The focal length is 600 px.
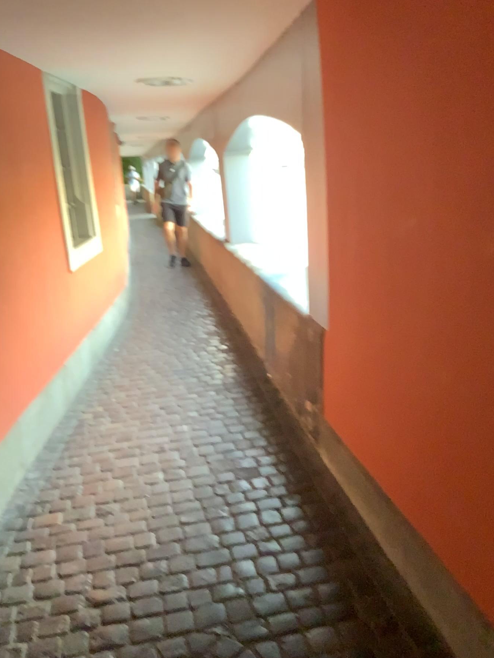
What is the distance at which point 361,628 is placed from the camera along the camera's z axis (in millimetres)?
1804

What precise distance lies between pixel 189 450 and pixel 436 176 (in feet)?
6.35

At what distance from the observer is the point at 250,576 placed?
2.07 meters

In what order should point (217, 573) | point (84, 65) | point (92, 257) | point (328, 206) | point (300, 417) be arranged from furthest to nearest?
point (92, 257)
point (84, 65)
point (300, 417)
point (328, 206)
point (217, 573)

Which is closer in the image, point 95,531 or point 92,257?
point 95,531

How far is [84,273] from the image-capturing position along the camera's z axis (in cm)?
427

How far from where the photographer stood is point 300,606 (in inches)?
75.2

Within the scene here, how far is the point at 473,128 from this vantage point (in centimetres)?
135

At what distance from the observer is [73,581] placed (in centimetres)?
211

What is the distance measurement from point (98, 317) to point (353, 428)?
9.46 feet

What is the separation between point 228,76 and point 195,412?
7.55 ft

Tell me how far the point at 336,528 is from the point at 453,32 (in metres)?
1.73

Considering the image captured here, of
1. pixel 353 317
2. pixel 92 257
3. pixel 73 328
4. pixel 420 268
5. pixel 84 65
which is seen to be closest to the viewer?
pixel 420 268

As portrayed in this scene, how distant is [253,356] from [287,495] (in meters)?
1.86

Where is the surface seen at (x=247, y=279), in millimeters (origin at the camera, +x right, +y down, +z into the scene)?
(9, -394, 4704)

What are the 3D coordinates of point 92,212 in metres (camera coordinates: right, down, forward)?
(-1.20, -0.91, 4.66)

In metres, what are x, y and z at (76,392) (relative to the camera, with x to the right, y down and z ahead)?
(-1.08, 0.40, 3.78)

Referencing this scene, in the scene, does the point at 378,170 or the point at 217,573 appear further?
the point at 217,573

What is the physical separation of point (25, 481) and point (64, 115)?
2.41 meters

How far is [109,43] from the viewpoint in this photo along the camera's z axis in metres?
2.84

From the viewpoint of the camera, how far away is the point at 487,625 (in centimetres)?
153

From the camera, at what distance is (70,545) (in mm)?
2312

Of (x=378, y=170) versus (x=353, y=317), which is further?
(x=353, y=317)
